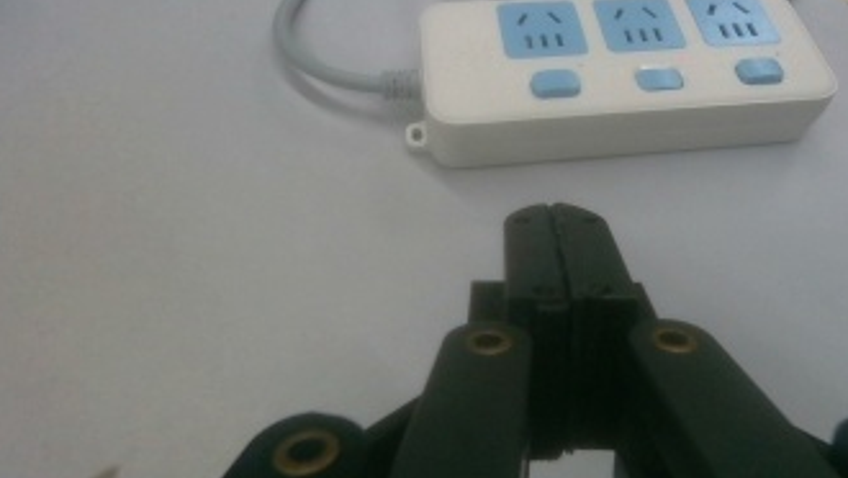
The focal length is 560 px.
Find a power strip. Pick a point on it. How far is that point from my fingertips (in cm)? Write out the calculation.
Where the fingertips would meet: pixel (544, 245), depth ≈ 11.2 cm
Power strip: pixel (602, 75), depth ≈ 22.0 cm
Forward = object depth − fingertip depth = 22.0 − 11.2 = 10.8 cm
Right of the fingertips ≈ 3.1 cm
Down from the fingertips ≈ -6.1 cm
Distance = √(forward² + right² + down²) = √(10.8² + 3.1² + (-6.1)²) = 12.8 cm
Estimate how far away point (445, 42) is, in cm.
22.7
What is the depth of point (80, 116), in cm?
23.7
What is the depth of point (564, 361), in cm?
7.7
